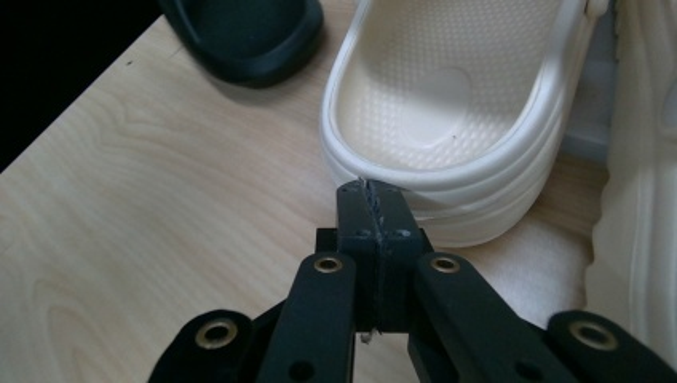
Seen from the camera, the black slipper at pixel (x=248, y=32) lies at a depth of 9 in.
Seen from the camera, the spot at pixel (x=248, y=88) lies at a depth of 10 in.
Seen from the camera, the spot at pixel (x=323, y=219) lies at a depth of 7 in.
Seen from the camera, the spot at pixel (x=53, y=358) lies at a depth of 7 in.
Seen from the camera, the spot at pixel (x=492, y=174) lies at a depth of 4 in.
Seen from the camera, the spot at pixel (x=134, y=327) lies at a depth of 7 in.
